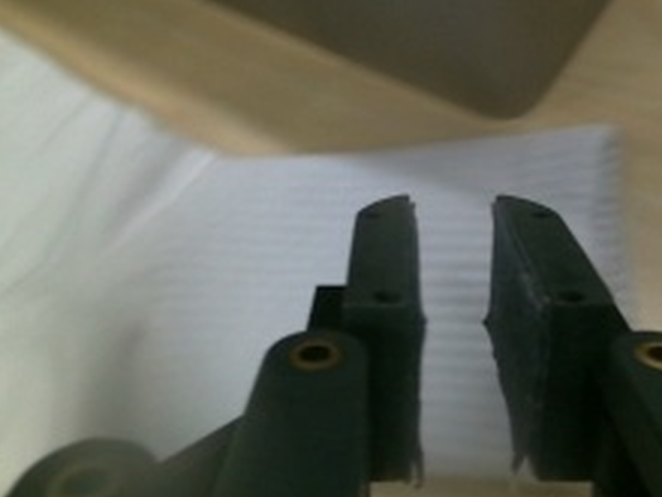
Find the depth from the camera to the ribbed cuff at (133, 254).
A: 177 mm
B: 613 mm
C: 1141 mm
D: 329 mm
A
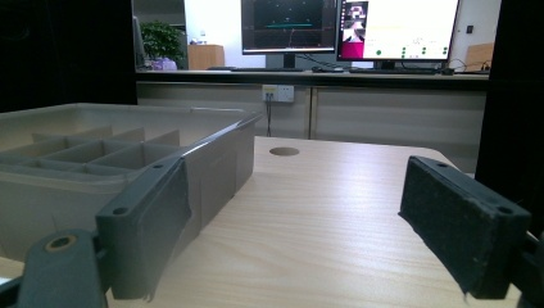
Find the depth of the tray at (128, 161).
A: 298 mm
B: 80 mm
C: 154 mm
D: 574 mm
A
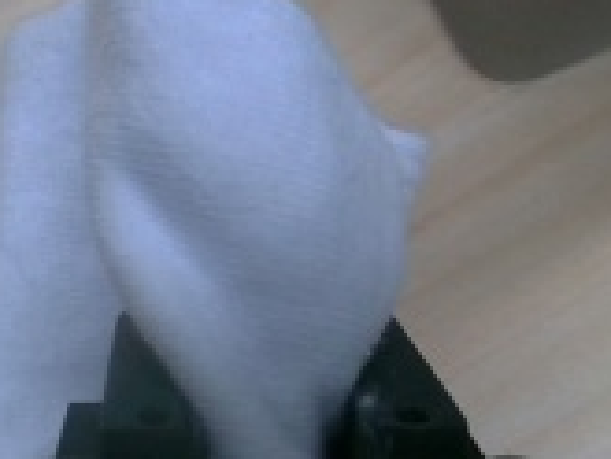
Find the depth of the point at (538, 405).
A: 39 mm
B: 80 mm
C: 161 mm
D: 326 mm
C
